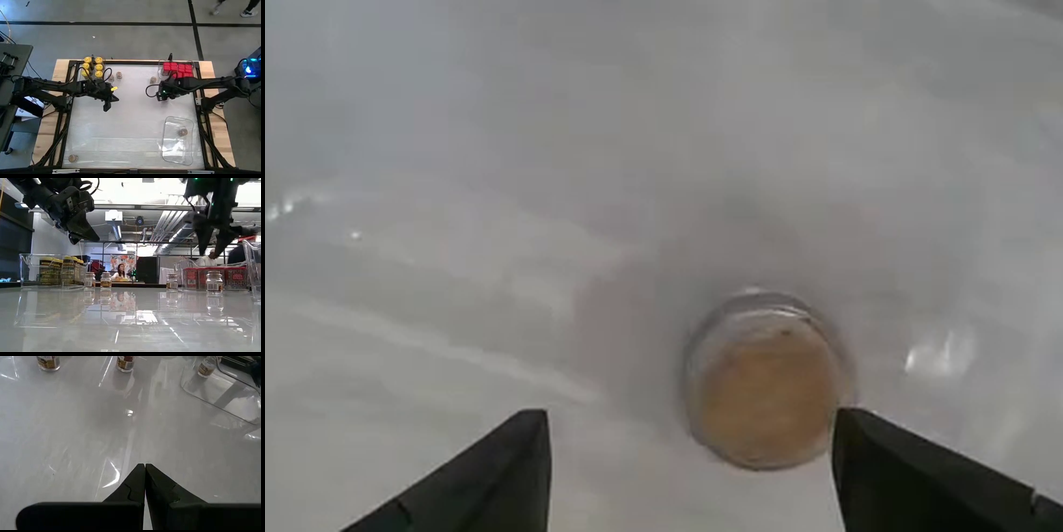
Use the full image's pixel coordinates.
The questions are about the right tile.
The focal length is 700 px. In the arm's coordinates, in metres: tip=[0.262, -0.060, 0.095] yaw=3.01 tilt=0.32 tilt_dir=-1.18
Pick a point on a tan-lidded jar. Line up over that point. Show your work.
Tan-lidded jar: pixel (766, 390)
Where the gripper would land: (716, 380)
Error right in the picture ~ 0.011 m
Error up in the picture ~ -0.002 m
Picture right, in the arm's axes = (cos(yaw), sin(yaw)) = (cos(3.01), sin(3.01)) = (-0.991, 0.131)
Picture up, in the arm's axes = (-sin(yaw), cos(yaw)) = (-0.131, -0.991)
Move = error right * picture right + error up * picture up = 0.011 * (-0.991, 0.131) + (-0.002) * (-0.131, -0.991) = (-0.011, 0.003) m
Target = tip + move = (0.262, -0.060) + (-0.011, 0.003) = (0.251, -0.057) m
Length of the move = sqrt((-0.011)**2 + 0.003**2) = 0.011 m
Lined up to begin with (within 0.02 m)? 0.011 < 0.02, so yes
